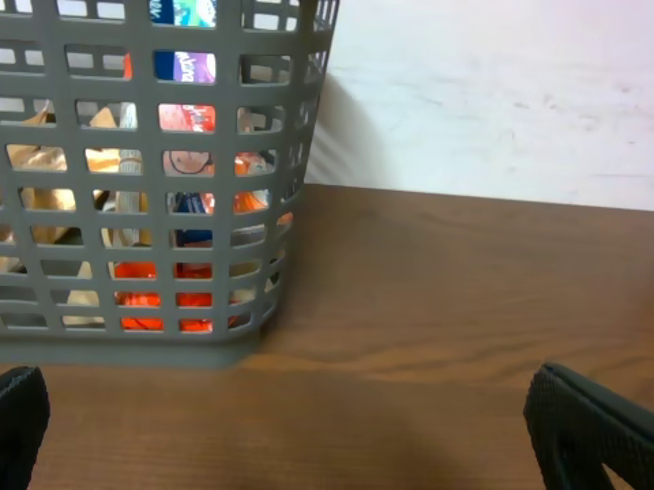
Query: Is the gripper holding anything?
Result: No
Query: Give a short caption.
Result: Gray plastic basket on a wooden surface
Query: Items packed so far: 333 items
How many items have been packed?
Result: 333 items
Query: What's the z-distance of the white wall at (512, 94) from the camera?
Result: 0.571 m from the camera.
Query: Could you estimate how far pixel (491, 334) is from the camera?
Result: Close to 0.390 m.
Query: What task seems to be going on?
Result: Possibly picking or placing packaged items
